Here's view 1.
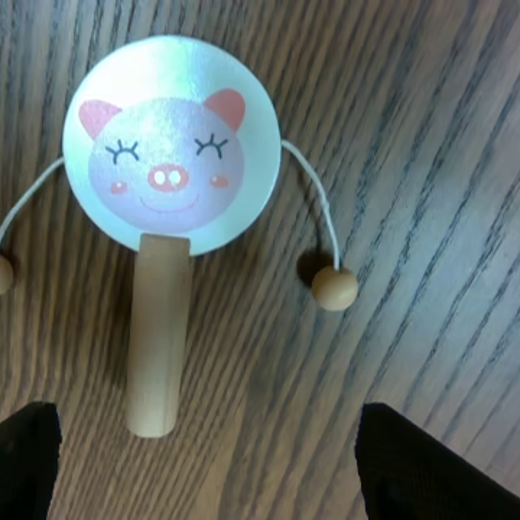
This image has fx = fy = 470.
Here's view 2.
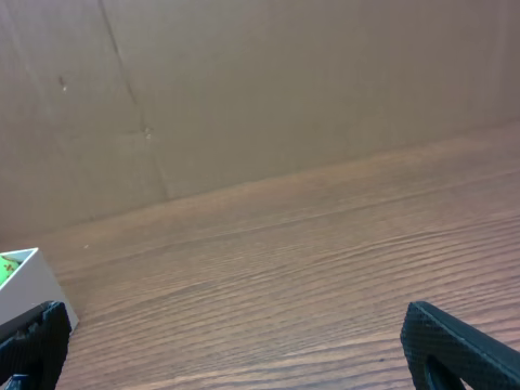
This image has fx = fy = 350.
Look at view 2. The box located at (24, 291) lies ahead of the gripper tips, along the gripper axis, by 188 mm.
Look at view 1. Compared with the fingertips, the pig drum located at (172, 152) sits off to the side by 6 mm to the left.
